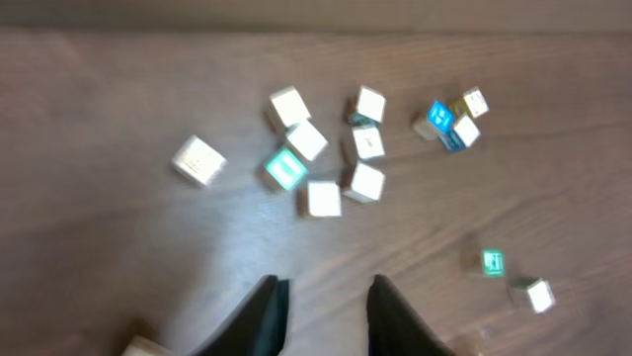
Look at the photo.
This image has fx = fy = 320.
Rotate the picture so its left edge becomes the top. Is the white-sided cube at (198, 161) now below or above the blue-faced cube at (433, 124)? above
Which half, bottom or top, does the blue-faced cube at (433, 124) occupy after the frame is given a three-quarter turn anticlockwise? bottom
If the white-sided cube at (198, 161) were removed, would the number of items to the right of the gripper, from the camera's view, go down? no
